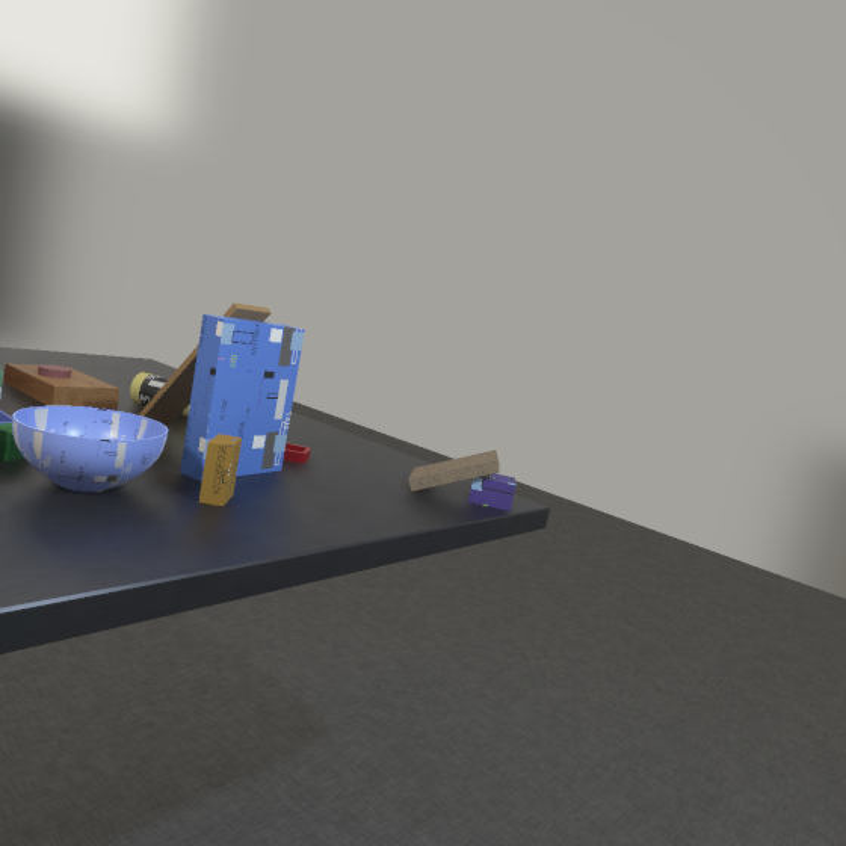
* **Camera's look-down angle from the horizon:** 9 deg
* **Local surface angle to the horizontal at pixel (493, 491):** 90 deg
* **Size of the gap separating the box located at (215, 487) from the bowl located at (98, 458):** 3.9 centimeters
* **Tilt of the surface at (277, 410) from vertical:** 0 deg
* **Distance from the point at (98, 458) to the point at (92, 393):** 40.8 centimeters
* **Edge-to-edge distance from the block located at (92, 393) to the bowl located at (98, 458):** 26.2 centimeters
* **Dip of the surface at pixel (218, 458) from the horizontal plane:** 90 deg
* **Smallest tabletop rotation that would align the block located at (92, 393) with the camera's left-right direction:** 38 deg
